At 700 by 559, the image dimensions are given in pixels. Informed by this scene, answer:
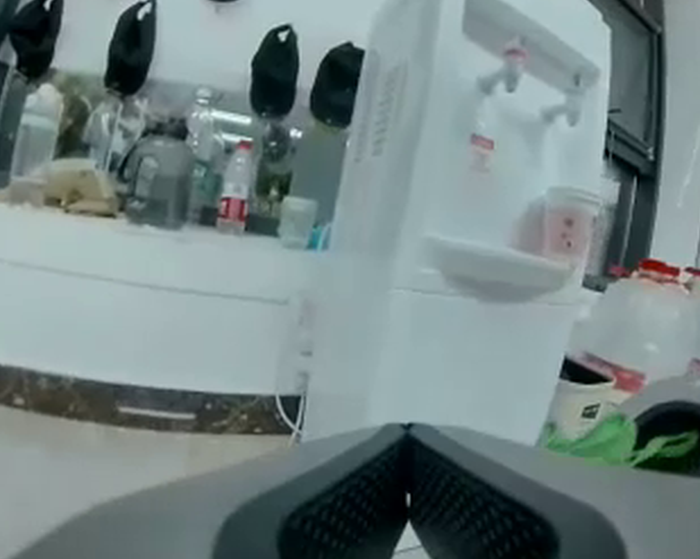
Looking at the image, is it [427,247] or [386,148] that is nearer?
[427,247]

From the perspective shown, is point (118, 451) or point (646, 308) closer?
point (118, 451)

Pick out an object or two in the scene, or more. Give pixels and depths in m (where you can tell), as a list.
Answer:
- dispenser (472, 155): 0.349 m
- long counter (64, 256)

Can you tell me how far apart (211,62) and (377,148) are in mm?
716

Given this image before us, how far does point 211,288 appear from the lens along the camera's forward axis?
591mm

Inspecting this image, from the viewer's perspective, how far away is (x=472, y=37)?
0.32m

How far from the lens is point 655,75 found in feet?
3.72

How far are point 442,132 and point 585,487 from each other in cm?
31.0

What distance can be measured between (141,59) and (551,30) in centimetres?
90.4

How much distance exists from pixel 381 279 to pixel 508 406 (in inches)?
9.77

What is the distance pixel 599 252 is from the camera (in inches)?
54.61

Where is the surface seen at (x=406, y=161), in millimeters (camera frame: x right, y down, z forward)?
(53, -113, 311)

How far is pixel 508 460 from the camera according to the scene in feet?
0.27

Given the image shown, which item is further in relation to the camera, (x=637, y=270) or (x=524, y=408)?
(x=637, y=270)

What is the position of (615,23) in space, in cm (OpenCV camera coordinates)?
(119.9, -119.8, 104.2)

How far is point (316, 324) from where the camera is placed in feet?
1.90

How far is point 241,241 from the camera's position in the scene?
715 millimetres

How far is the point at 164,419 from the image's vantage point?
0.61m
